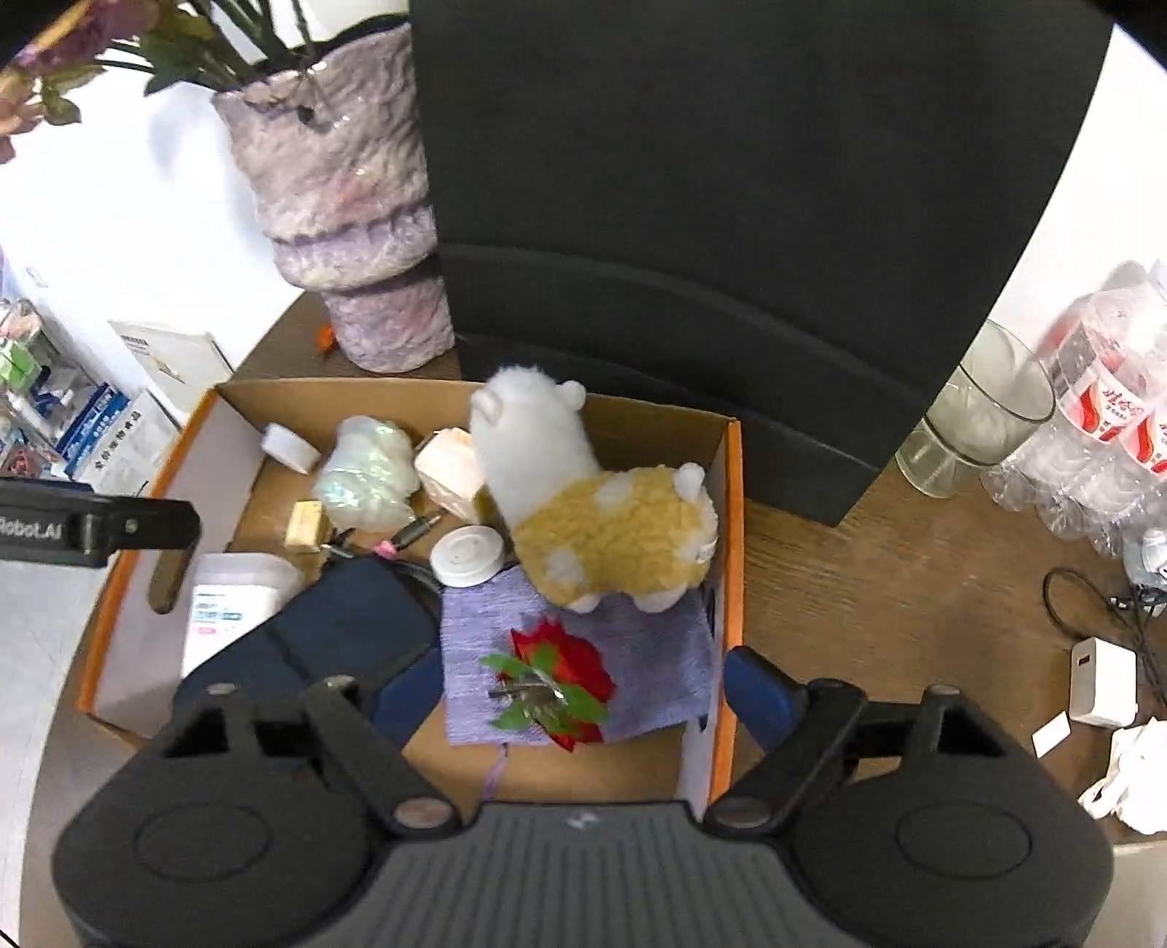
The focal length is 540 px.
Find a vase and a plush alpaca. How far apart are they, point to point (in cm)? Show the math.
Vase: pixel (326, 143), depth ≈ 19.1 cm
Plush alpaca: pixel (593, 531), depth ≈ 22.7 cm
Gap in the image plane ≈ 22.7 cm
Depth gap = 22.7 − 19.1 = 3.6 cm
Distance = √(gap in the image plane² + depth gap²) = √(22.7² + 3.6²) = 23.0 cm
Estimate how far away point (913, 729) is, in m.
0.07
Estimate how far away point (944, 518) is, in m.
0.31
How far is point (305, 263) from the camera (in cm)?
25.6
